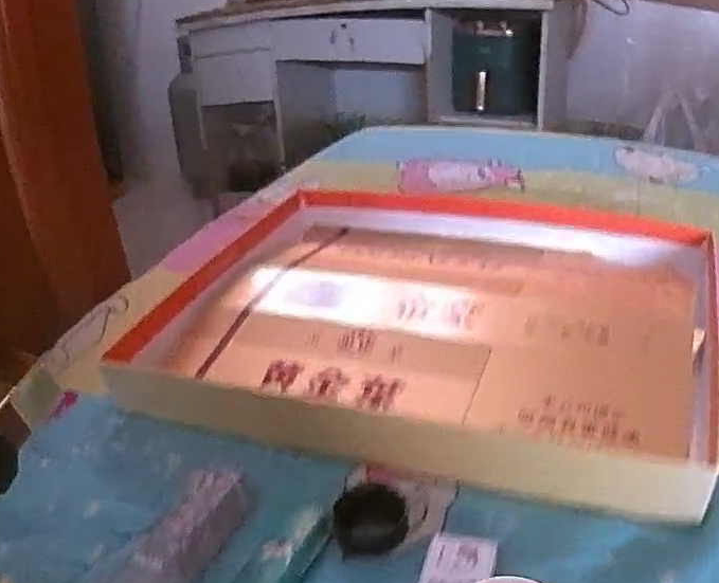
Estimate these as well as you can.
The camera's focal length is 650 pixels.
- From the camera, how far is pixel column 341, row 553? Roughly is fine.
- About 24 cm
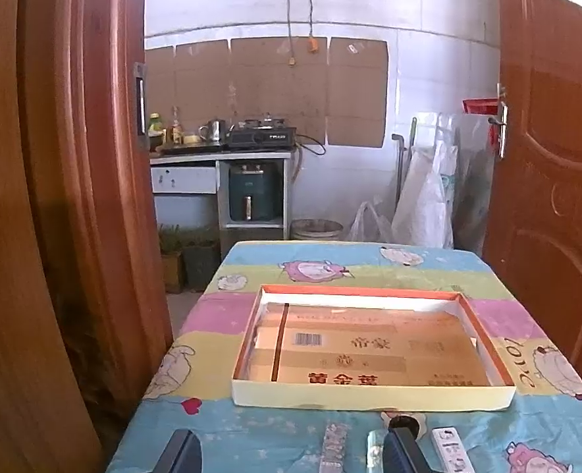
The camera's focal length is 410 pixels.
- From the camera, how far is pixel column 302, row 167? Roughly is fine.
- About 231 cm
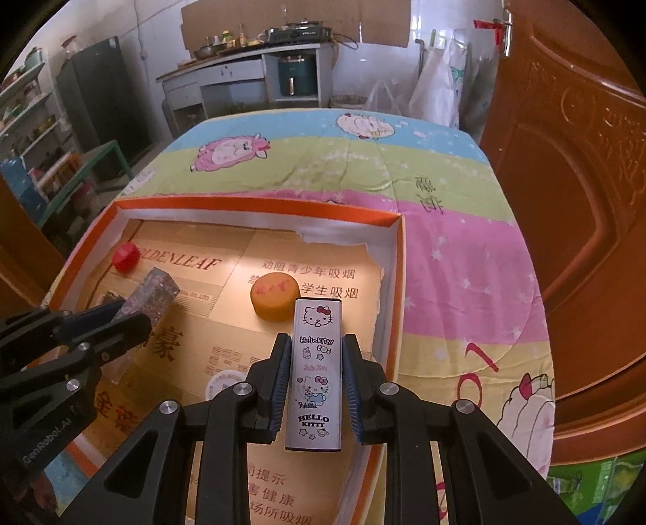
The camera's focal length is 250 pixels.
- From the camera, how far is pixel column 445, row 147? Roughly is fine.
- About 29 cm
